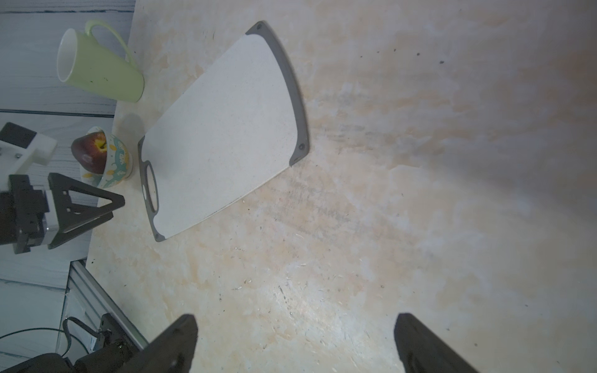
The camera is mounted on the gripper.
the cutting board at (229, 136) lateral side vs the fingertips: left
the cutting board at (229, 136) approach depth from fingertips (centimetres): 25
